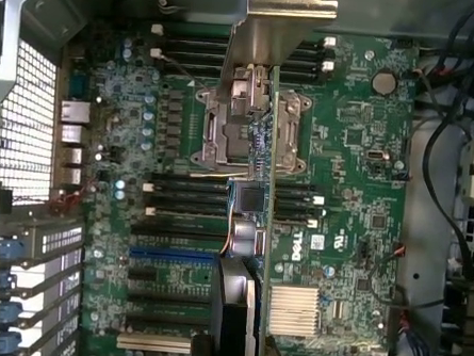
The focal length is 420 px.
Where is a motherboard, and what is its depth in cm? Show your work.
Location: (168, 172)
Edges: (83, 196), (402, 218)
Size in pixels = sqrt((402 - 83)^2 + (218 - 196)^2) = 320 px
Real size ≈ 28.7 cm
Distance from the camera = focal length * real size / size in pixels = 420 * 28.7 / 320 = 37.7 cm
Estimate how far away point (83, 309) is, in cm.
38.8
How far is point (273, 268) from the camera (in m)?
0.381
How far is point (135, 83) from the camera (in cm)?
37.3
